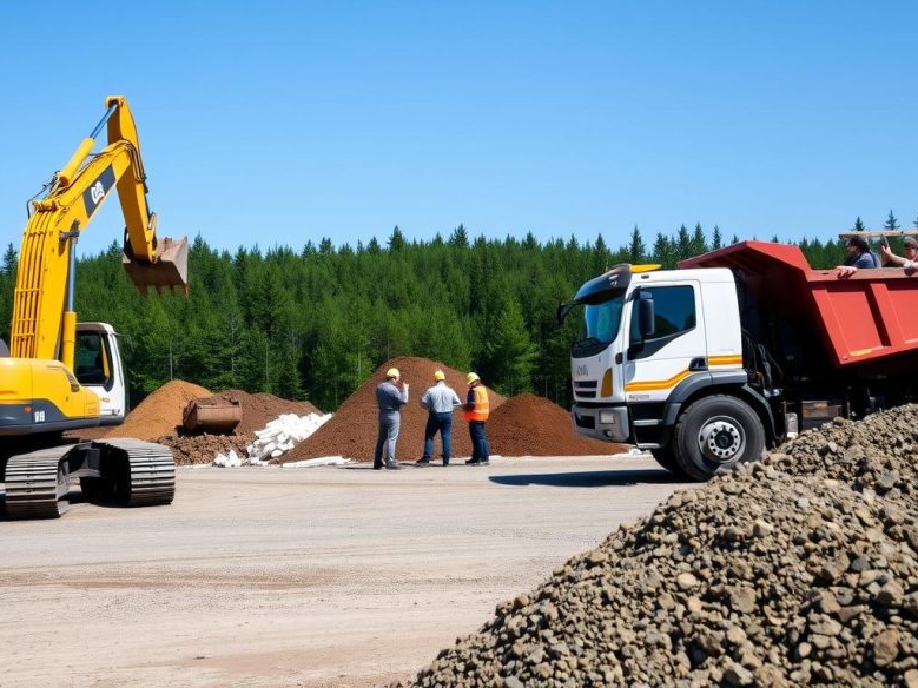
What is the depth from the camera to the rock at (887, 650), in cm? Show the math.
Edge pixels: (885, 630), (885, 666)
Actual size across the view ≈ 13.0 cm
Size in pixels = 666 − 630 = 36 px
Focal length ≈ 940 px
Distance from the camera = focal length × actual size / size in pixels = 940 × 13.0 / 36 = 339.4 cm
